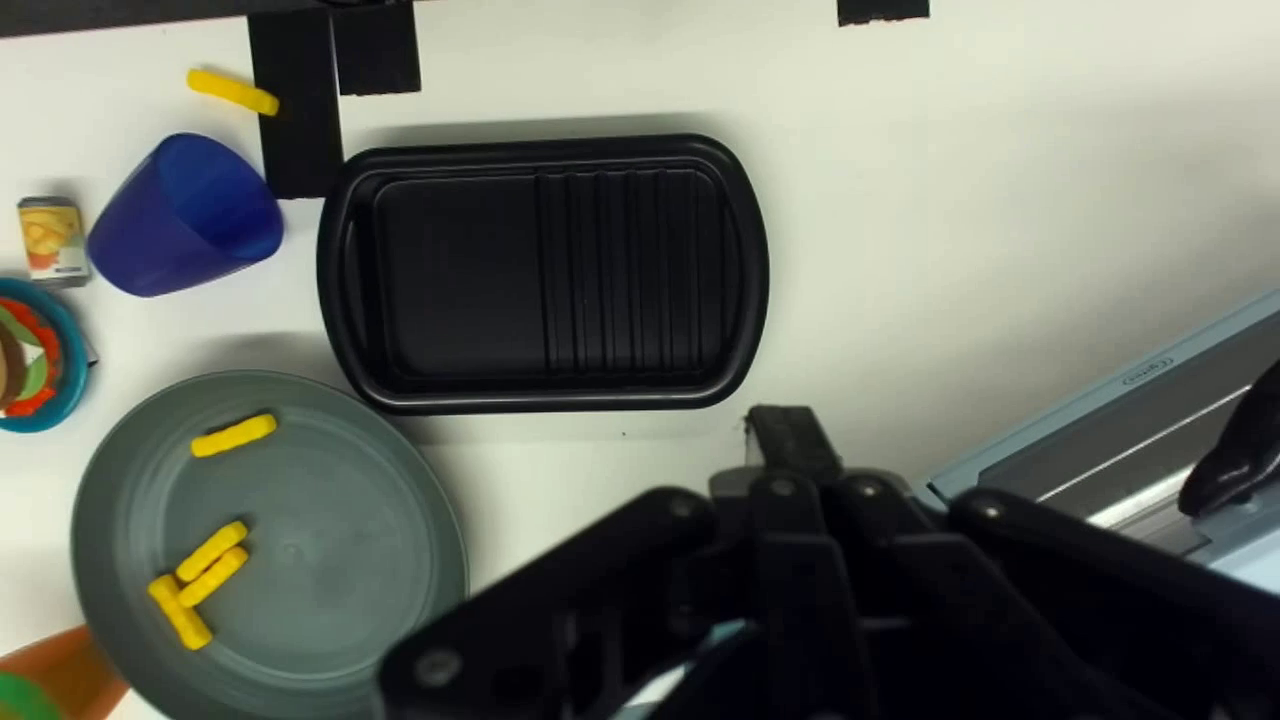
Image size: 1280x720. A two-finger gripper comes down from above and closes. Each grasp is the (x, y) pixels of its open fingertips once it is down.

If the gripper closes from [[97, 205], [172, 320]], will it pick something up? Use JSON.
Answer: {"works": true}

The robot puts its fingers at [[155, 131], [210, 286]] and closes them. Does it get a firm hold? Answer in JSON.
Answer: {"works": true}

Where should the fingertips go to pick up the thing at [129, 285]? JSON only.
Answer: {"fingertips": [[120, 170], [210, 301]]}

